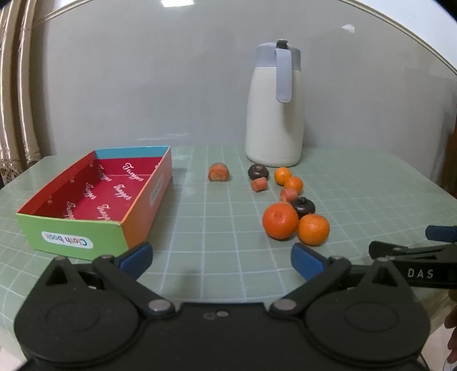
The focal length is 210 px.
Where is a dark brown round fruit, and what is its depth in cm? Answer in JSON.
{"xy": [257, 170], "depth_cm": 37.2}
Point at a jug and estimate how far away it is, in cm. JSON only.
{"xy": [275, 121], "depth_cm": 38.7}
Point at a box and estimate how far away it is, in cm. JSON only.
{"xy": [99, 207], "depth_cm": 28.4}
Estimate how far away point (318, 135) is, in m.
0.60
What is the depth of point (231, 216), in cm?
28.1
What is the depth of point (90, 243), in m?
0.18
